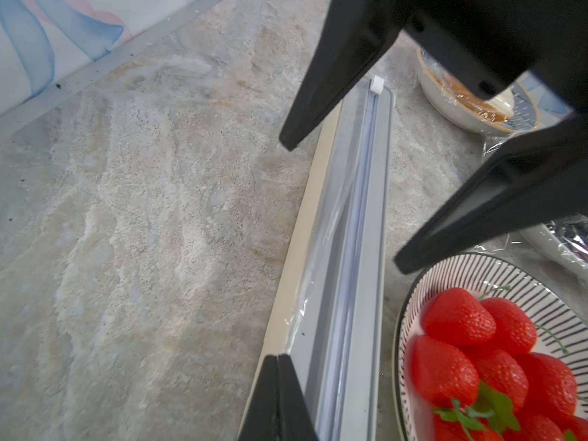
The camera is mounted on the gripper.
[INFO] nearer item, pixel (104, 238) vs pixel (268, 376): Pixel (268, 376)
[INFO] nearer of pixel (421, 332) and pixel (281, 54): Pixel (421, 332)
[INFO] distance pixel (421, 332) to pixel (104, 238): 24 centimetres
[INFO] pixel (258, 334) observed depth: 17 centimetres
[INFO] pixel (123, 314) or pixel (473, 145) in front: Pixel (123, 314)
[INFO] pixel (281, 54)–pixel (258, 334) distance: 33 centimetres
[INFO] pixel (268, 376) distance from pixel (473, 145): 43 centimetres
